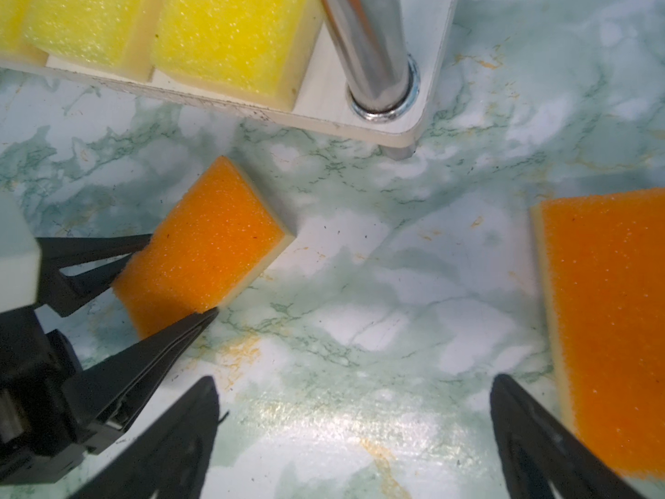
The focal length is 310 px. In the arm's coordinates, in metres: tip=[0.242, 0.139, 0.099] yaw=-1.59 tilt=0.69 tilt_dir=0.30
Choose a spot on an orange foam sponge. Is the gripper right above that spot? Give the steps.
Orange foam sponge: at (220, 236)
Where the gripper would land: (388, 336)
Offset right in the picture: about -0.101 m
Offset up in the picture: about 0.055 m
Picture right, in the arm's axes = (cos(yaw), sin(yaw)) = (cos(-1.59), sin(-1.59)) = (-0.019, -1.000)
Picture up, in the arm's axes = (-sin(yaw), cos(yaw)) = (1.000, -0.019)
Move = offset right * picture right + offset up * picture up = -0.101 * (-0.019, -1.000) + 0.055 * (1.000, -0.019) = (0.057, 0.100) m
New position = tip + move = (0.242, 0.139) + (0.057, 0.100) = (0.299, 0.239) m
Distance to move = sqrt(0.057^2 + 0.100^2) = 0.115 m
Lined up (within 0.02 m)? 0.115 >= 0.02, so no
